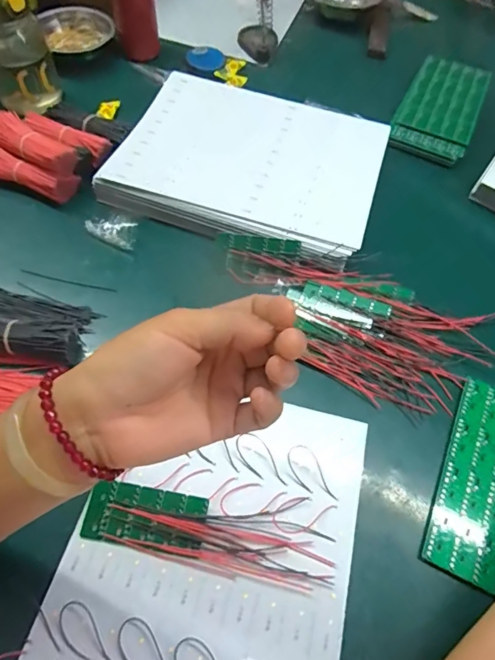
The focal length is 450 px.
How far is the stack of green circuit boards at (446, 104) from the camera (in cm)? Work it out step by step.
Endpoints: (455, 61), (419, 156)
Physical size ≈ 15.4 cm
Size in pixels = √((455 - 419)² + (156 - 61)²) = 102 px
Depth = focal length · physical size / size in pixels = 450 · 15.4 / 102 = 67.9 cm
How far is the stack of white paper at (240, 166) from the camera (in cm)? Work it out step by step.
Endpoints: (101, 166), (365, 231)
Physical size ≈ 35.8 cm
Size in pixels = √((365 - 101)² + (231 - 166)²) = 272 px
Depth = focal length · physical size / size in pixels = 450 · 35.8 / 272 = 59.2 cm
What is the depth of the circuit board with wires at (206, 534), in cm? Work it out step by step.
Endpoints: (84, 515), (334, 564)
Physical size ≈ 21.5 cm
Size in pixels = √((334 - 84)² + (564 - 515)²) = 255 px
Depth = focal length · physical size / size in pixels = 450 · 21.5 / 255 = 37.9 cm
